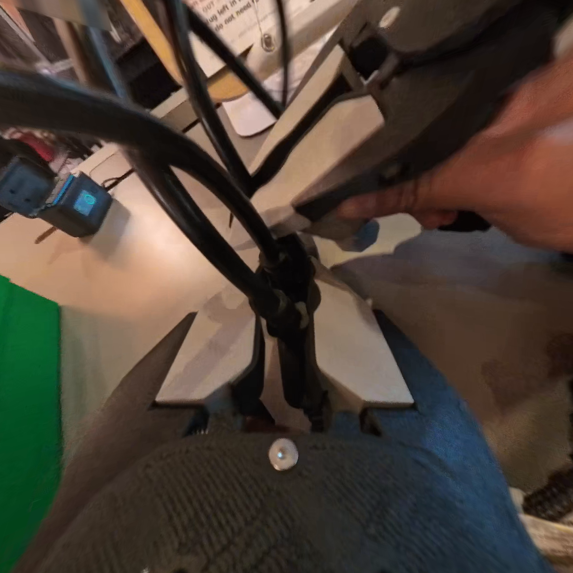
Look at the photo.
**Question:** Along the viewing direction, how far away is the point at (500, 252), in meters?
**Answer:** 0.157

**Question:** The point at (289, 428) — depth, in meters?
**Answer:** 0.150

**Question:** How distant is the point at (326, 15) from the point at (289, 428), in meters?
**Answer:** 0.328

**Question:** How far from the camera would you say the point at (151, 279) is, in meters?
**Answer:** 0.257

